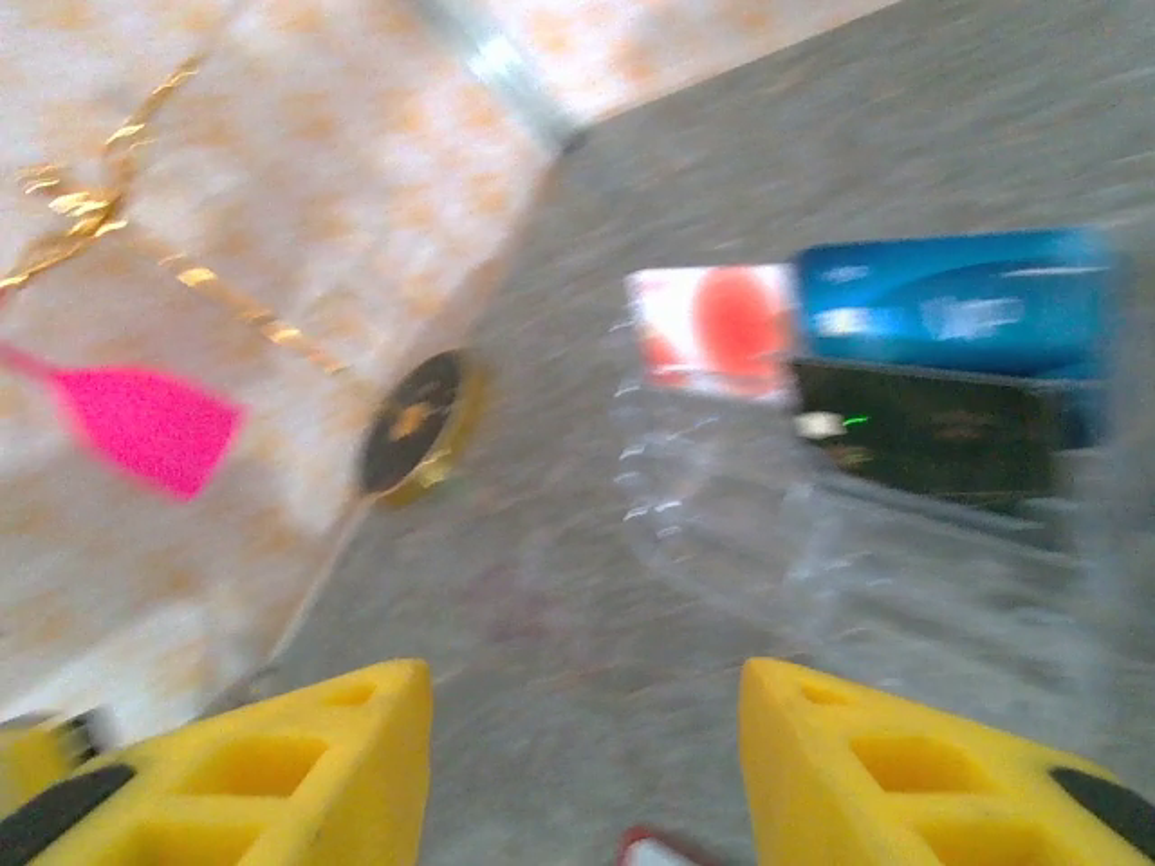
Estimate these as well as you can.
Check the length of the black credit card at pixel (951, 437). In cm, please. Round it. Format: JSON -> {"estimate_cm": 8}
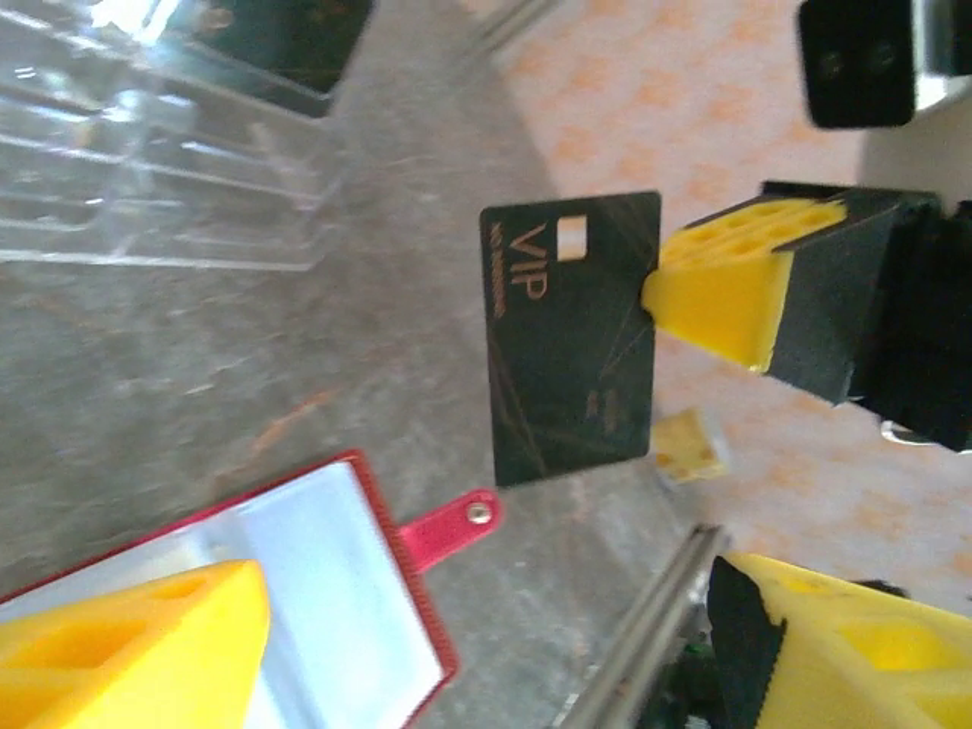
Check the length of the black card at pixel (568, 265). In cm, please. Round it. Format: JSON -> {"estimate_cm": 8}
